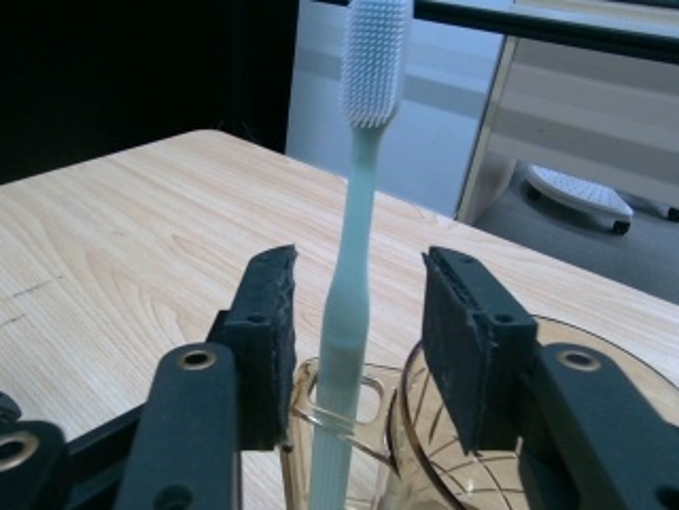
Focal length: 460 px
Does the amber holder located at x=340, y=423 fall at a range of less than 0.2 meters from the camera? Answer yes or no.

Yes

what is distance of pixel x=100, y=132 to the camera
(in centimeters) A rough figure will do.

About 136 centimeters

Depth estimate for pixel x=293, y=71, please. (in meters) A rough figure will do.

About 1.72 meters

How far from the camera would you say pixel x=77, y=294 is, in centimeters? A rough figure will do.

About 27 centimeters

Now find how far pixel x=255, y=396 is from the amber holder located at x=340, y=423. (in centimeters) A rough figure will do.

About 4 centimeters

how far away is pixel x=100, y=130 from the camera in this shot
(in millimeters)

About 1352 millimeters

